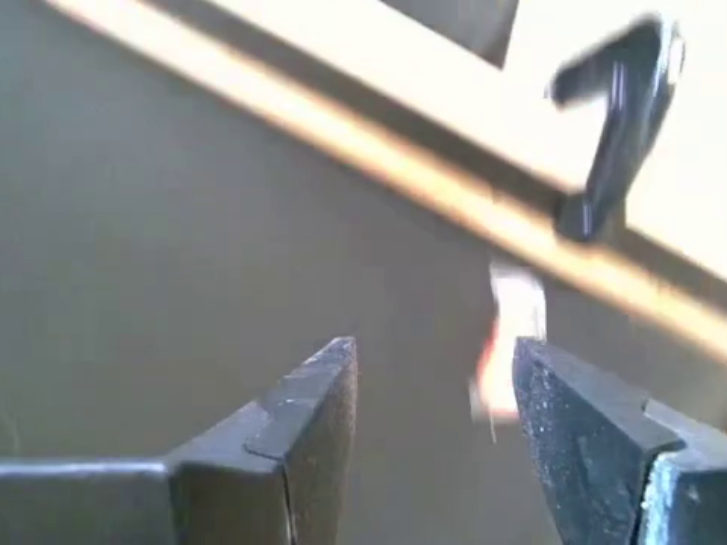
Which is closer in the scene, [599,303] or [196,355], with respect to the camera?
[599,303]

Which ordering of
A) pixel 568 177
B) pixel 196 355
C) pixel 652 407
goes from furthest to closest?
1. pixel 196 355
2. pixel 568 177
3. pixel 652 407

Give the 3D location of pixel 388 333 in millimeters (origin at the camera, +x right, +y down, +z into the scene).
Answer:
(12, 29, 234)

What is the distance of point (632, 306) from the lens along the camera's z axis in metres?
0.220

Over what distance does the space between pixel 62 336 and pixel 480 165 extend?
8.44 inches

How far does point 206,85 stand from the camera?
0.712 ft

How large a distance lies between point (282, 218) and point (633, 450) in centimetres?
18.8

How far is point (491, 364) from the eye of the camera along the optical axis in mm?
232

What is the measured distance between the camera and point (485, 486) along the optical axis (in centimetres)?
24.6

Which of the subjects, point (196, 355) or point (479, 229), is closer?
point (479, 229)

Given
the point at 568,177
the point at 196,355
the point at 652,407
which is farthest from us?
the point at 196,355

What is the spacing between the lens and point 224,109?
0.219 m

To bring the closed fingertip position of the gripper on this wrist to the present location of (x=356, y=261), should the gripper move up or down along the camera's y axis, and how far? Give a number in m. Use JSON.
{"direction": "up", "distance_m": 0.024}

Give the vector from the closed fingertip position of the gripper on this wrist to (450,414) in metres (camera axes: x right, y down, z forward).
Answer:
(0.025, 0.051, 0.131)

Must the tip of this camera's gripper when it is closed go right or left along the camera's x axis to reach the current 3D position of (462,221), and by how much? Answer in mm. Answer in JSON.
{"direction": "right", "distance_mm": 27}

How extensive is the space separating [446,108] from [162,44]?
0.124 metres

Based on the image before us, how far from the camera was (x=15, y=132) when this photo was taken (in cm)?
22.8

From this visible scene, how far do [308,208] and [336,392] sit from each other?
0.152 meters

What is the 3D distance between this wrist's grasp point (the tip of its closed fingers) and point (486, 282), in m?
0.124

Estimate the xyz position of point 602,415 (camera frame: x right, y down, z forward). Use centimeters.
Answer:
(3.4, 2.0, 6.7)

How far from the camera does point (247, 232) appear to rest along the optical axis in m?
0.229

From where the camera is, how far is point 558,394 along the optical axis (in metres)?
0.080

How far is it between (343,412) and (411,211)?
0.476 feet

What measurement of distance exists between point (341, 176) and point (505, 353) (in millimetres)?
113

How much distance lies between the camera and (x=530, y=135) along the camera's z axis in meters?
0.200

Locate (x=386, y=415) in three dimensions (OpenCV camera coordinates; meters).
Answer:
(0.012, 0.071, 0.242)

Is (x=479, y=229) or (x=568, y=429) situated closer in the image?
(x=568, y=429)
